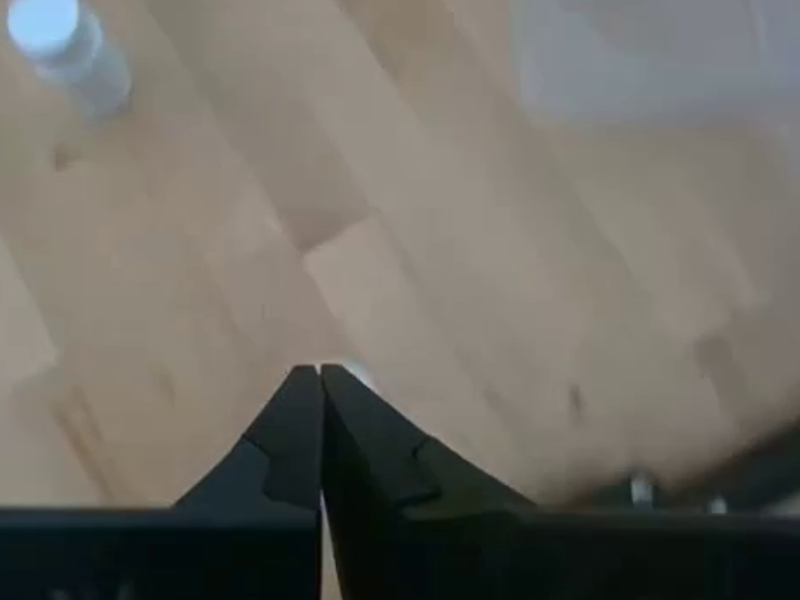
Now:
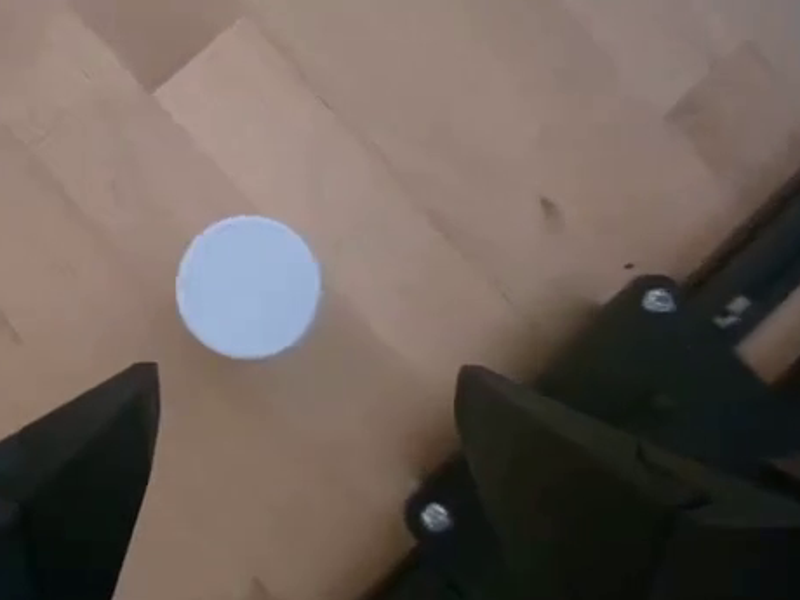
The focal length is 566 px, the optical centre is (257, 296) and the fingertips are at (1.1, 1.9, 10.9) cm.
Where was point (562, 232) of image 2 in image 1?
[583, 417]
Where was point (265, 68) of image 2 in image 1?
[381, 254]
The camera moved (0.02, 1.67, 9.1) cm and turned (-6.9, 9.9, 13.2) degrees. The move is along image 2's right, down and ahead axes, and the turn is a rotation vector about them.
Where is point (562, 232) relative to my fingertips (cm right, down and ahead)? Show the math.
In image 1: (583, 417)
Lens distortion: small
Corrected for the turn = (583, 417) rotated by (6.9, -9.9, -13.2) degrees = (471, 281)
Disparity in x = 471 - 562 = -91 px
Pixels from centre = 471 - 257 = 214 px
Depth = (focal length × move right - pixels from centre × move ahead) / disparity = (566 × 0.02 - 214 × 9.1) / (-91) = (11.32 - 1947.4) / (-91) = -1936.08 / (-91) = 21.3 cm
Right of the camera ≈ 11.6 cm
Down from the camera ≈ -2.5 cm
Offset = (right, down, depth) - fingertips = (11.6, -2.5, 21.3) - (1.1, 1.9, 10.9) = (10.5, -4.4, 10.4) cm
Between the fingers? no
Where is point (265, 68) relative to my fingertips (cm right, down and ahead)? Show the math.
In image 1: (381, 254)
Lens distortion: small
Corrected for the turn = (381, 254) rotated by (6.9, -9.9, -13.2) degrees = (263, 170)
Disparity in y = 170 - 68 = 102 px
Pixels from centre = 170 - 296 = -126 px
Depth = (focal length × move down - pixels from centre × move ahead) / disparity = (566 × 1.67 - (-126) × 9.1) / 102 = (945.22 - (-1146.6)) / 102 = 2091.82 / 102 = 20.5 cm
Right of the camera = (x - centre x) × depth / focal length = (265 - 257) × 20.5 / 566 = 0.3 cm
Down from the camera = (y - centre y) × depth / focal length = (68 - 296) × 20.5 / 566 = -8.3 cm
Offset = (right, down, depth) - fingertips = (0.3, -8.3, 20.5) - (1.1, 1.9, 10.9) = (-0.8, -10.2, 9.6) cm
Between the fingers? no
